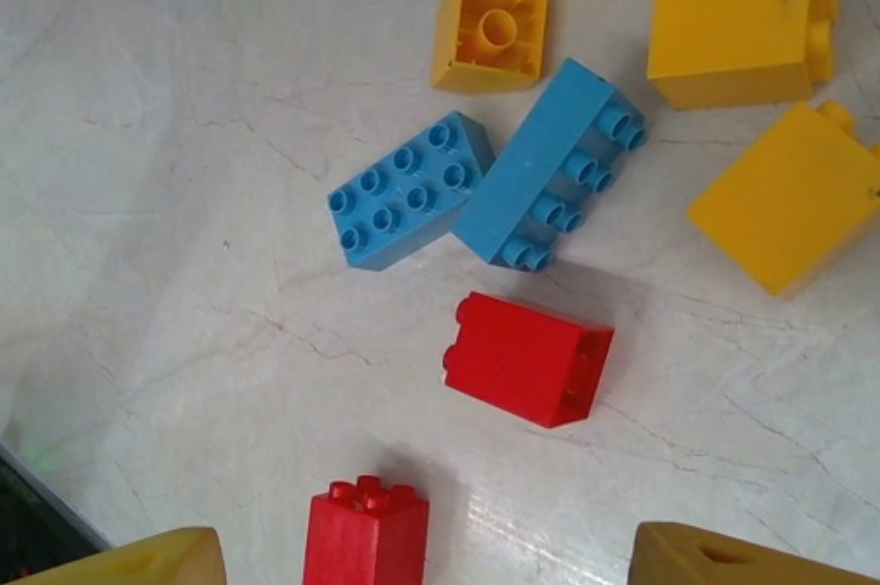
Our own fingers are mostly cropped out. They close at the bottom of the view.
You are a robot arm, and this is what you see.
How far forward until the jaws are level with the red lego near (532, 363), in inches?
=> About 4.2 in.
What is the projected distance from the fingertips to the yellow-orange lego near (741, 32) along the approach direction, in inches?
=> Roughly 4.8 in ahead of the tips.
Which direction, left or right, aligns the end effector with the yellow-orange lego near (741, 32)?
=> The yellow-orange lego near (741, 32)? right.
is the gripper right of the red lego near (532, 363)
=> no
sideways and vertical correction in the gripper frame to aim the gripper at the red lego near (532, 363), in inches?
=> The gripper should go 1.3 in right and 1.3 in down.
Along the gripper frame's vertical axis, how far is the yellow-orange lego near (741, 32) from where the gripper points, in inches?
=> You'd move 2.3 in up.
